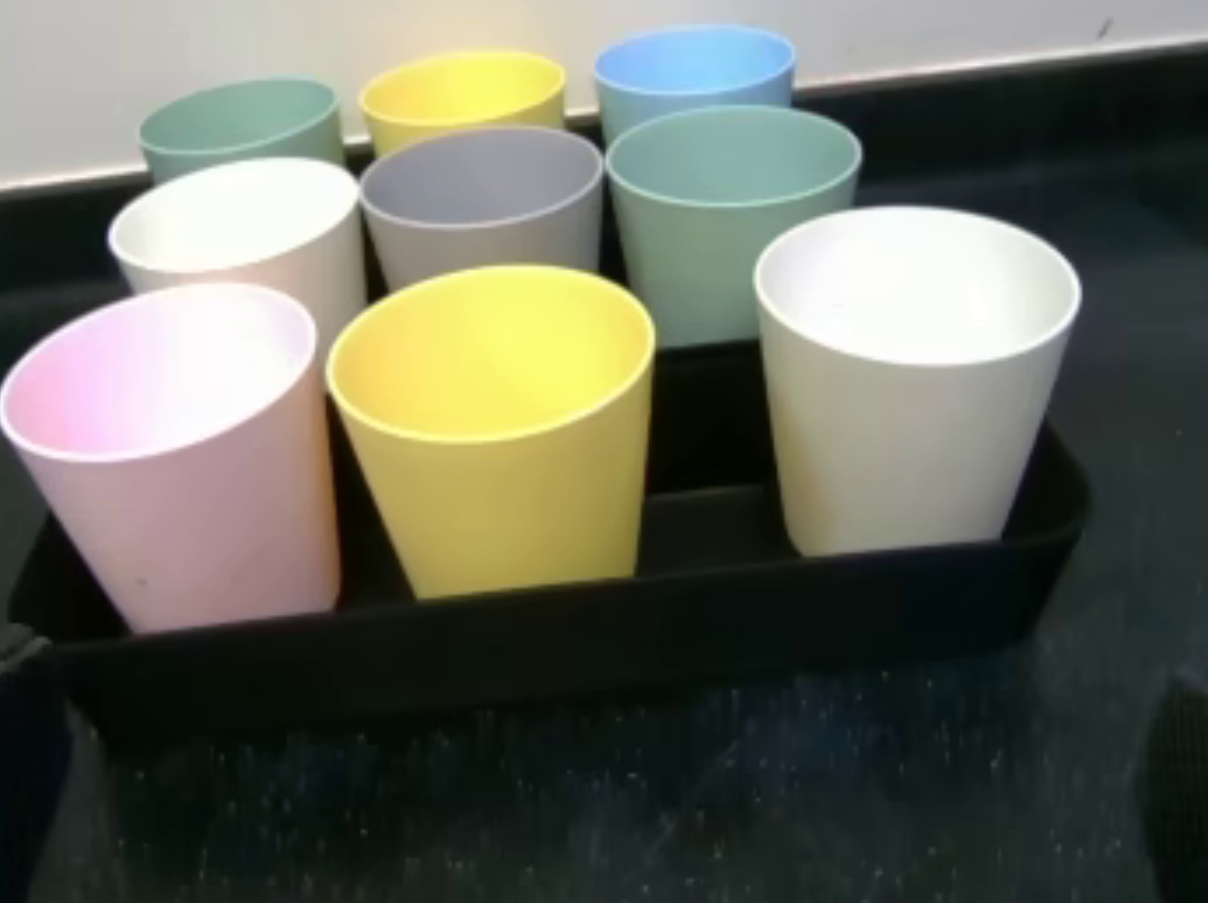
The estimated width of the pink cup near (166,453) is 0.07 m.
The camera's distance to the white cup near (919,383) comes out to 0.25 m.
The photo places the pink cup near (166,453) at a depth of 0.24 m.
